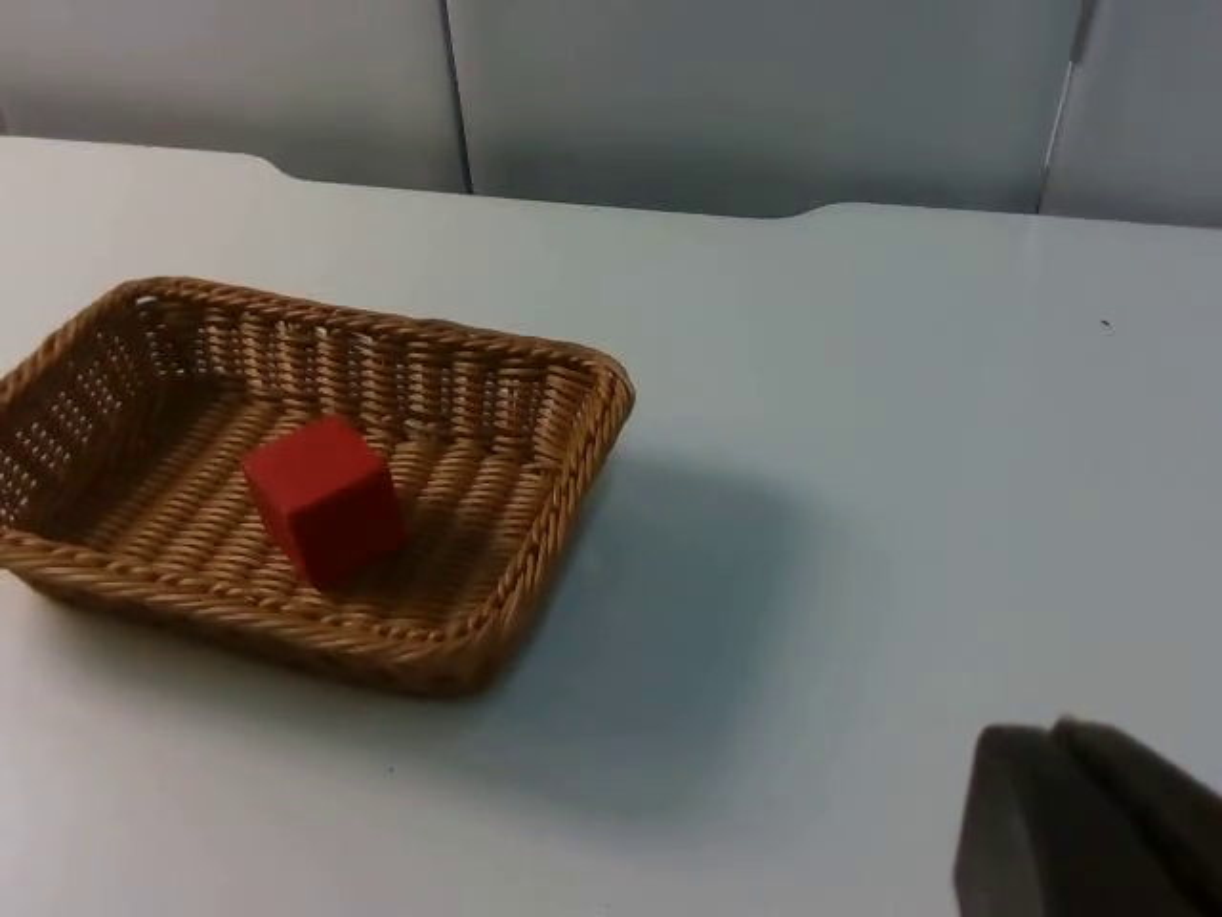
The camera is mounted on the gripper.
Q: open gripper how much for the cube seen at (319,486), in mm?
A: 64 mm
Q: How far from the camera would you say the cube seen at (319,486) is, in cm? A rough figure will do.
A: 51 cm
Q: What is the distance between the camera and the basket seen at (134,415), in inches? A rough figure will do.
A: 24 in
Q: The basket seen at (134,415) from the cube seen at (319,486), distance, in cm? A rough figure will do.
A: 17 cm
